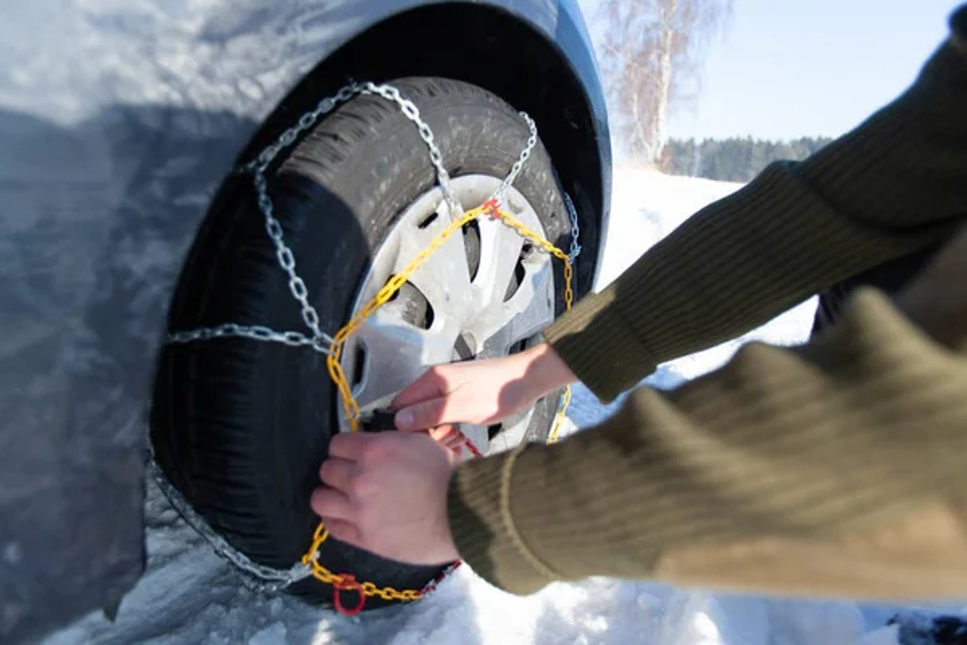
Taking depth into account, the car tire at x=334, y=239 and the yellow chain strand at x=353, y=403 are 18 cm apart.
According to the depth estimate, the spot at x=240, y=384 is 119 cm from the camera.
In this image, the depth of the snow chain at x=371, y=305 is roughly 129 cm.
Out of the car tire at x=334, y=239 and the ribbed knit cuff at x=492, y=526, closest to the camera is the ribbed knit cuff.
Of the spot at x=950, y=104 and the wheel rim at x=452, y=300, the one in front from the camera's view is the spot at x=950, y=104.
